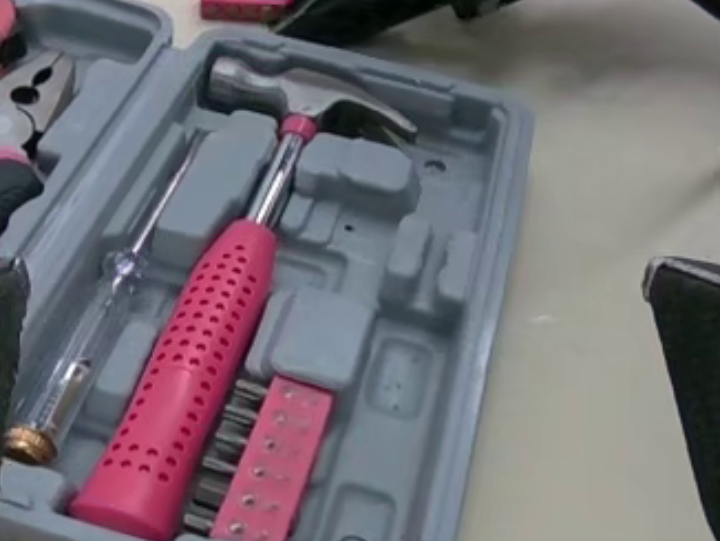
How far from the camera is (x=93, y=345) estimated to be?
21.1cm

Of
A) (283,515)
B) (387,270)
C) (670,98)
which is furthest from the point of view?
(670,98)

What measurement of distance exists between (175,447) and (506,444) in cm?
8.1

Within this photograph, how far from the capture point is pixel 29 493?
17.2 cm

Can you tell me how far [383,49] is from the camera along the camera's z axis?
0.353 m

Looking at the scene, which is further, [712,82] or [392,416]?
[712,82]

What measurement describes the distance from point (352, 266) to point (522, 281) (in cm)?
5.2

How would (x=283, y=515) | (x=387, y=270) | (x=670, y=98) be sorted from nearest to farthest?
(x=283, y=515)
(x=387, y=270)
(x=670, y=98)

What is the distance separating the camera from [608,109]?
1.101ft

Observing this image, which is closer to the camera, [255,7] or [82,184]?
[82,184]

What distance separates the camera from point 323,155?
26.7 centimetres

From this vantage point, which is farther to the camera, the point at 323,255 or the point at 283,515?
the point at 323,255

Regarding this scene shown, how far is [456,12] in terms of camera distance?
0.345 m

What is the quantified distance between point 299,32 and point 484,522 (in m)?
0.210

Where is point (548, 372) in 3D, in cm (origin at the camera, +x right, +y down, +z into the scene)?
(5.0, 2.7, 23.1)

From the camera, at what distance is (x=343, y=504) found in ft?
0.612

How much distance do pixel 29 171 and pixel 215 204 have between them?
55 mm

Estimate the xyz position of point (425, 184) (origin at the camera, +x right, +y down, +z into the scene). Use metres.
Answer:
(0.020, -0.026, 0.277)

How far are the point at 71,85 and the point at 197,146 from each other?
5.1cm

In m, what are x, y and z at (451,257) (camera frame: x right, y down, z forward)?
(0.025, -0.003, 0.246)

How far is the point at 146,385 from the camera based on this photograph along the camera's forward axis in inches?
7.82

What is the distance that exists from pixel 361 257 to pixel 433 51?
0.141m

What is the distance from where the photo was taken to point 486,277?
0.779 feet
